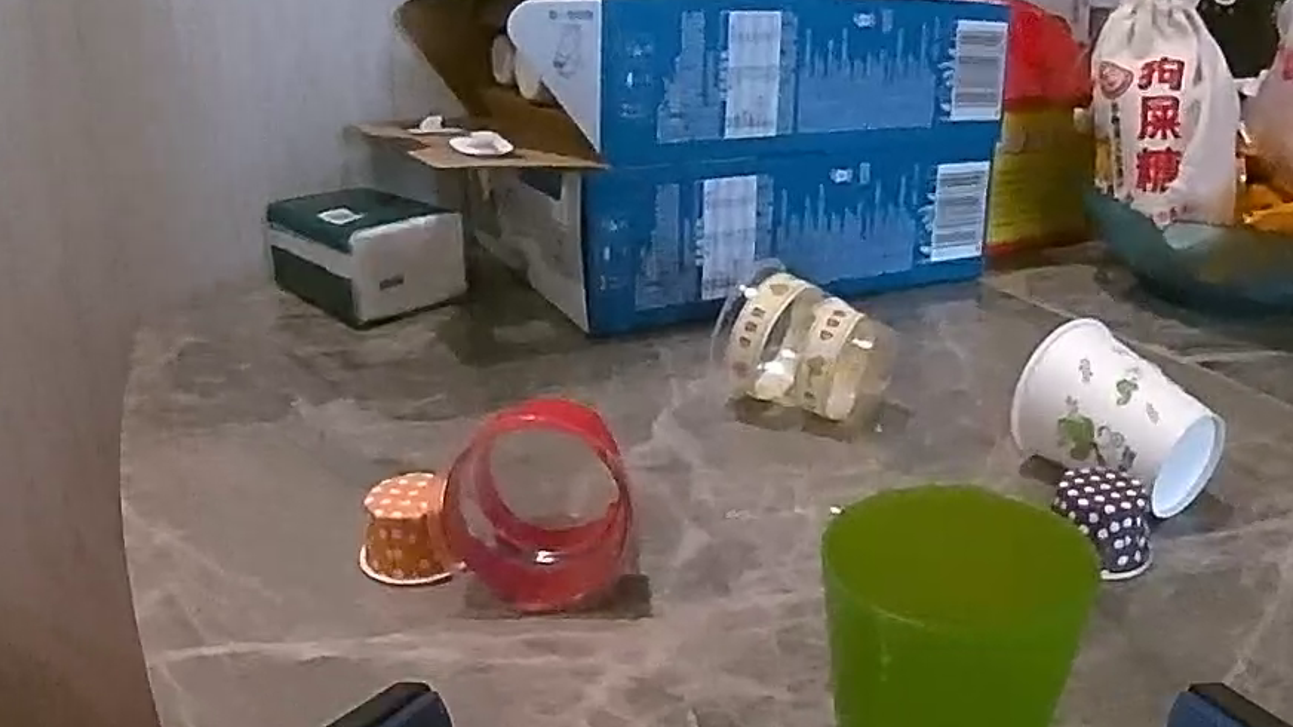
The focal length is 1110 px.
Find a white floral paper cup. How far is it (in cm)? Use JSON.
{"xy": [1120, 416], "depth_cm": 45.2}
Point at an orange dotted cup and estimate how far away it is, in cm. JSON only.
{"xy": [404, 527], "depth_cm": 39.2}
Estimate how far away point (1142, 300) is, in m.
0.750
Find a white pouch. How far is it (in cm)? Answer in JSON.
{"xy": [1163, 106], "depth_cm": 67.5}
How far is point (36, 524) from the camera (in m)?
0.686
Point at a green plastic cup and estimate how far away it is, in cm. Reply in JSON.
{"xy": [949, 665], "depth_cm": 25.9}
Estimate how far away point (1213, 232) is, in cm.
65.5
